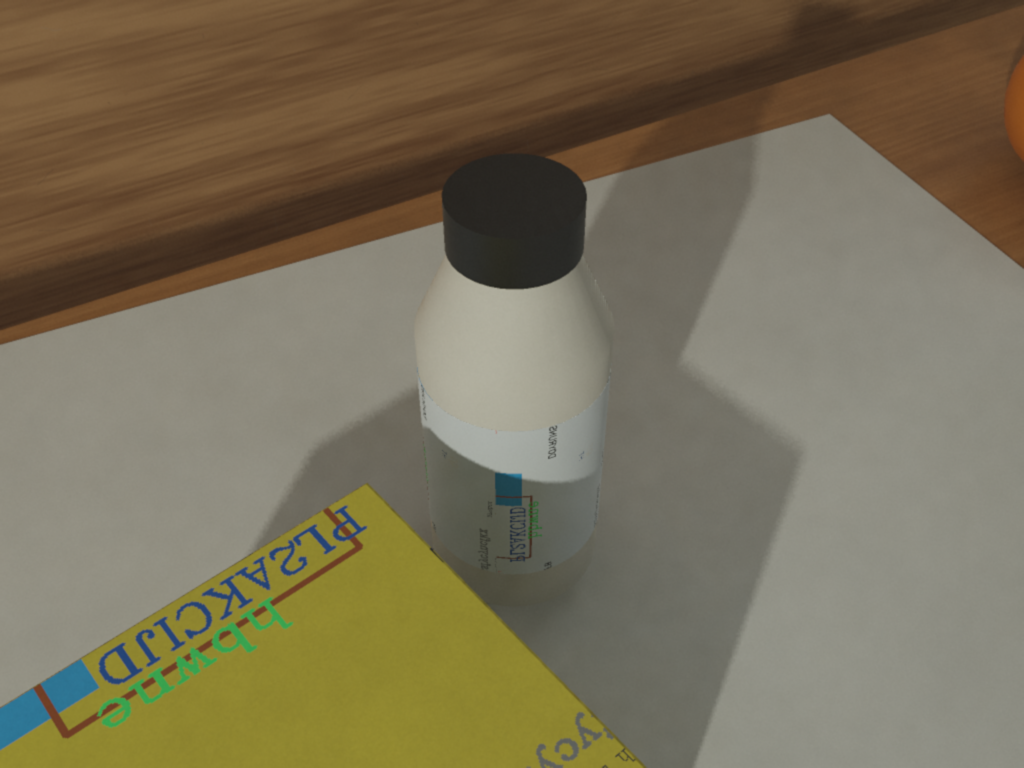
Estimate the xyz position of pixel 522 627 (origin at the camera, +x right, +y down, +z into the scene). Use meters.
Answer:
(0.003, 0.064, 0.288)

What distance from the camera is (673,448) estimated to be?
33.2 centimetres

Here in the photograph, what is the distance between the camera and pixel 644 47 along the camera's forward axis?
809 millimetres

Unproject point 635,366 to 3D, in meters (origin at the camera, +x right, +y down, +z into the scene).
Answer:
(0.040, -0.006, 0.357)

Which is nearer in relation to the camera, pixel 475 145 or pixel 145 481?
pixel 145 481

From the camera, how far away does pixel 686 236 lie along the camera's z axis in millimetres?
405

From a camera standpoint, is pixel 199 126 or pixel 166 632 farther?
pixel 199 126

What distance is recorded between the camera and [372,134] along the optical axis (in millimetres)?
739

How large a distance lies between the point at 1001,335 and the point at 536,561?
191mm

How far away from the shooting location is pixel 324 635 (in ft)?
0.666

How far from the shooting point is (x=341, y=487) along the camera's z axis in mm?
321

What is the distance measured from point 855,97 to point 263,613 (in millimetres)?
374

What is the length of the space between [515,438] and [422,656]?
61 millimetres

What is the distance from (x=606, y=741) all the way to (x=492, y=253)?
95 millimetres

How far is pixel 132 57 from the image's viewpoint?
0.624 meters

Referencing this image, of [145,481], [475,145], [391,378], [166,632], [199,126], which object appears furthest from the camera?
[475,145]

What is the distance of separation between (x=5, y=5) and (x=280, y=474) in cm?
38.9

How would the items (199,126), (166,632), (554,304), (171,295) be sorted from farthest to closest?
(199,126), (171,295), (554,304), (166,632)

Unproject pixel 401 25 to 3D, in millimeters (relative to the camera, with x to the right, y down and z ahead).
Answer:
(-70, -229, 697)

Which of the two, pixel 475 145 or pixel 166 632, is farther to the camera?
pixel 475 145

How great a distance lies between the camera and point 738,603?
29.3 cm

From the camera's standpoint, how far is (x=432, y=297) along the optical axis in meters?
0.241
